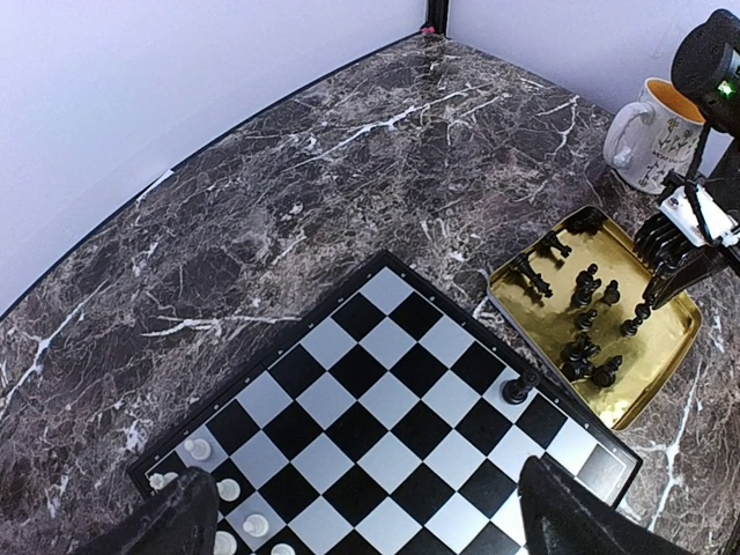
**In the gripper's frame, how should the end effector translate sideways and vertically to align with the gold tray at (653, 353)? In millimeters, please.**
262 mm to the right; 91 mm down

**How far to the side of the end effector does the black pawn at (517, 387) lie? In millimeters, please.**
106 mm to the right

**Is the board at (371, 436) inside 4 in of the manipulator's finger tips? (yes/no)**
no

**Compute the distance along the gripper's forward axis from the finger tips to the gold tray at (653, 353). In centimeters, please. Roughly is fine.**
17 cm

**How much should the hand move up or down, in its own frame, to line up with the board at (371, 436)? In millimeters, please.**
116 mm down

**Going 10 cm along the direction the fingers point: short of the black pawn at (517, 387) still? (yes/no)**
yes

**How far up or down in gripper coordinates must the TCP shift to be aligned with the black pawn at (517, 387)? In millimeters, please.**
86 mm down

